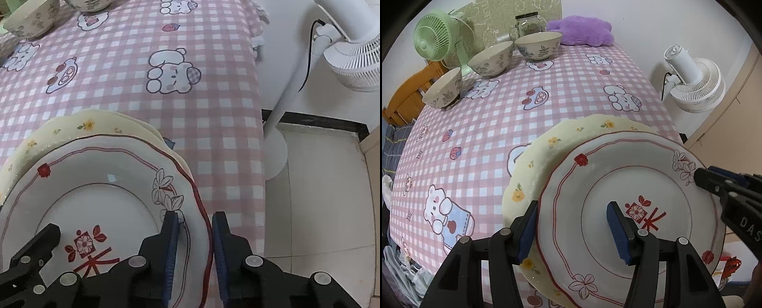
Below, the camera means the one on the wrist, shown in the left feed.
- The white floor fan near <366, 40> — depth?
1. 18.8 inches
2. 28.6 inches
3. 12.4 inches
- 3
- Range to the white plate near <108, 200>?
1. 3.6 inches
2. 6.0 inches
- 2
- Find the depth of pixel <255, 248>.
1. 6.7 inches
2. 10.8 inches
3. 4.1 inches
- 1
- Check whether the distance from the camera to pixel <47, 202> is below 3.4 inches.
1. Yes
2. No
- 2
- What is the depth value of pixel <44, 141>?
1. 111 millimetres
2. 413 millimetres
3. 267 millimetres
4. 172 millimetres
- 4
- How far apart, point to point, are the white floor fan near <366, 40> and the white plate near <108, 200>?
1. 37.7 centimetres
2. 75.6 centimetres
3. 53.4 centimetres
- 3
